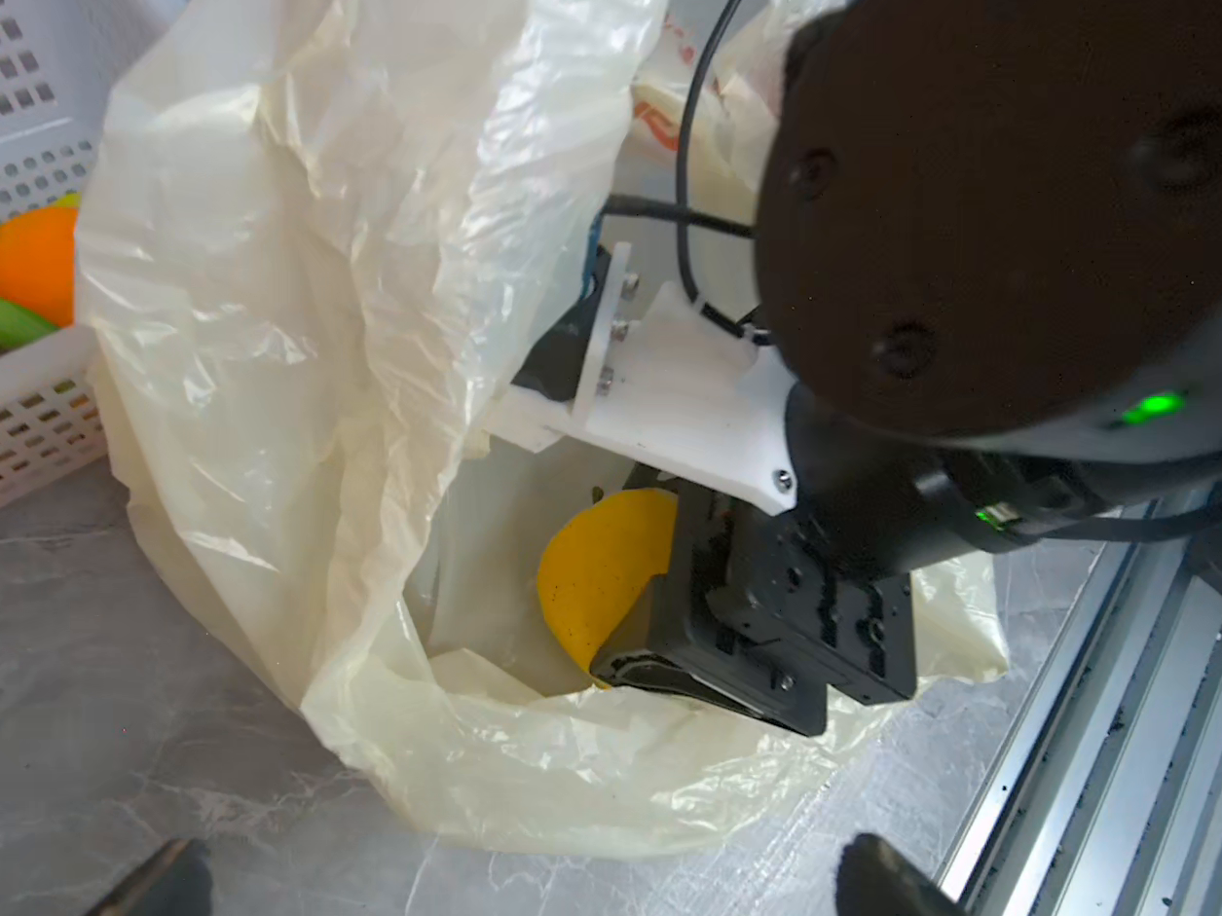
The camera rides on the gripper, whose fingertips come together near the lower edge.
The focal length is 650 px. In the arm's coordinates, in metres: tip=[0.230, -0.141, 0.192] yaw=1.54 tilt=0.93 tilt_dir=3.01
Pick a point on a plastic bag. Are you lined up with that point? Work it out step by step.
Plastic bag: at (364, 137)
Spot straight below the gripper: (472, 852)
Gap right in the picture ≈ -0.034 m
Gap up in the picture ≈ 0.115 m
Picture right, in the arm's axes = (cos(yaw), sin(yaw)) = (cos(1.54), sin(1.54)) = (0.031, 1.000)
Picture up, in the arm's axes = (-sin(yaw), cos(yaw)) = (-1.000, 0.031)
Move = gap right · picture right + gap up · picture up = -0.034 · (0.031, 1.000) + 0.115 · (-1.000, 0.031) = (-0.116, -0.030) m
New position = tip + move = (0.230, -0.141) + (-0.116, -0.030) = (0.114, -0.171) m
Distance to move = √((-0.116)² + (-0.030)²) = 0.120 m
Lined up (within 0.02 m)? 0.120 ≥ 0.02, so no
